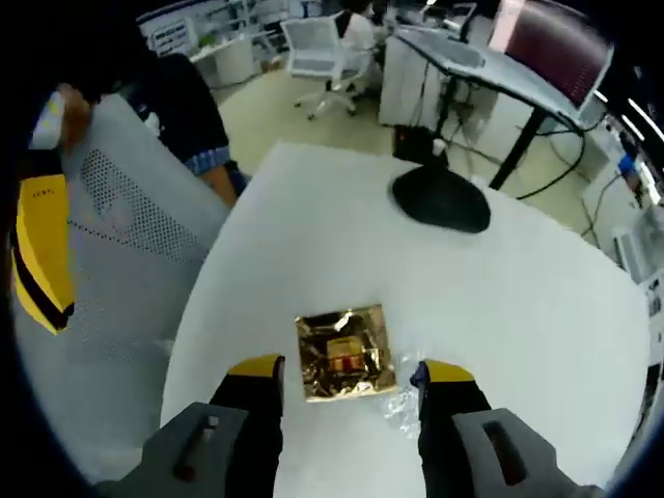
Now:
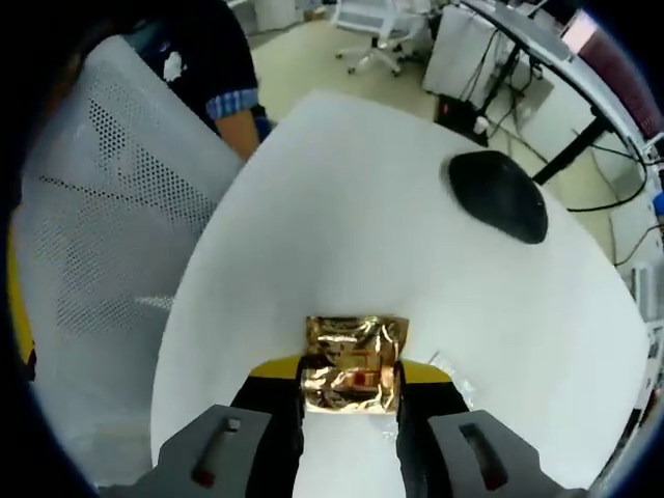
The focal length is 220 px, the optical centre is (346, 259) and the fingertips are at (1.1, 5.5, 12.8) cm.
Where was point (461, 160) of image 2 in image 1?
[401, 180]
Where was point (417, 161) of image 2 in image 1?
[368, 187]
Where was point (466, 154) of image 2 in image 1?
[405, 174]
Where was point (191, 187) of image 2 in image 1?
[187, 230]
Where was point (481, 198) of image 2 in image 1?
[423, 207]
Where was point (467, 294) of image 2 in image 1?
[429, 284]
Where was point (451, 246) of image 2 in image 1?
[405, 249]
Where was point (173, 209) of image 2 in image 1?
[173, 252]
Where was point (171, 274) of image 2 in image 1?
[175, 309]
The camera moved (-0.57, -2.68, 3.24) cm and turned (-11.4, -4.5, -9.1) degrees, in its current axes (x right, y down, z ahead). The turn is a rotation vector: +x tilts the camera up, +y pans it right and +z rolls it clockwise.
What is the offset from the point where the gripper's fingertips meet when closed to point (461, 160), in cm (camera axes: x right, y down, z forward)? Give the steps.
Same point in image 1: (401, 180)
Lens distortion: too large to triangulate
Depth by eye ≈ 14.4 cm
Right of the camera ≈ 9.1 cm
Down from the camera ≈ -7.9 cm
Offset = (right, down, depth) - fingertips = (9.1, -7.9, 14.4) - (1.1, 5.5, 12.8) = (8.0, -13.4, 1.6) cm
Is that point where the fingertips would close? no
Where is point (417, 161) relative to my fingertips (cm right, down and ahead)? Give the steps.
Same point in image 1: (368, 187)
Lens distortion: too large to triangulate
Depth by eye ≈ 15.7 cm
Right of the camera ≈ 5.7 cm
Down from the camera ≈ -7.9 cm
Offset = (right, down, depth) - fingertips = (5.7, -7.9, 15.7) - (1.1, 5.5, 12.8) = (4.6, -13.4, 2.9) cm
Is that point where the fingertips would close? no
